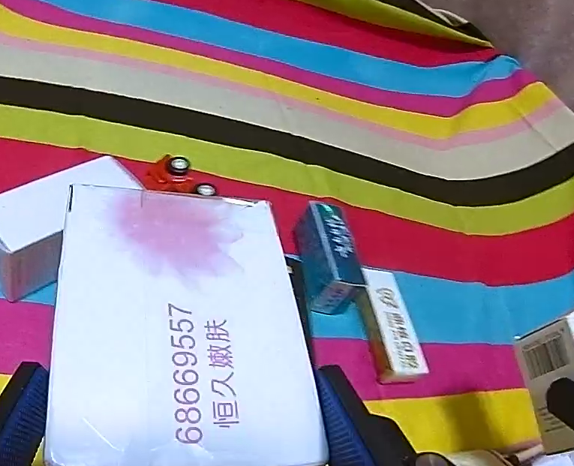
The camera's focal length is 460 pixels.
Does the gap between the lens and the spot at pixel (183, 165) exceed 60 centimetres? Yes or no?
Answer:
No.
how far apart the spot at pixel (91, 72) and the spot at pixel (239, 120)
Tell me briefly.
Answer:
About 14 centimetres apart.
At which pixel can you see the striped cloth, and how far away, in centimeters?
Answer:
(110, 65), 39 centimetres
